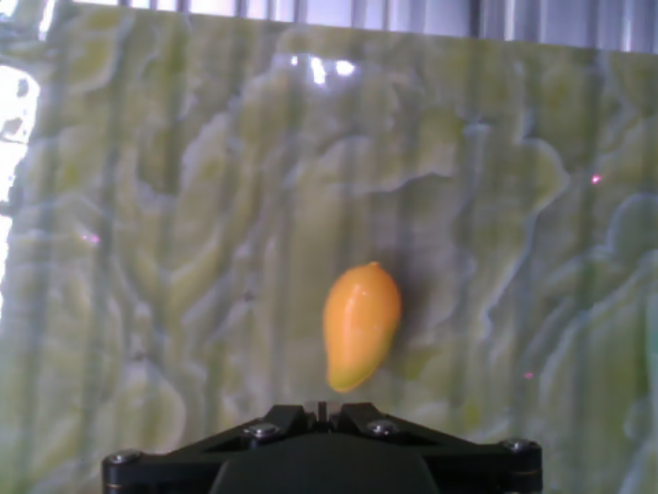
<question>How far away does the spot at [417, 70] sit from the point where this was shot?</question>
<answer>0.419 m</answer>
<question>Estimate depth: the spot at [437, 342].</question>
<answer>0.409 m</answer>
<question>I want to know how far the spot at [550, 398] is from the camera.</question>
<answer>0.407 m</answer>
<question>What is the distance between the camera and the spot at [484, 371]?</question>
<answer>0.408 m</answer>
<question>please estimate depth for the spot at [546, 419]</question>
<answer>0.407 m</answer>
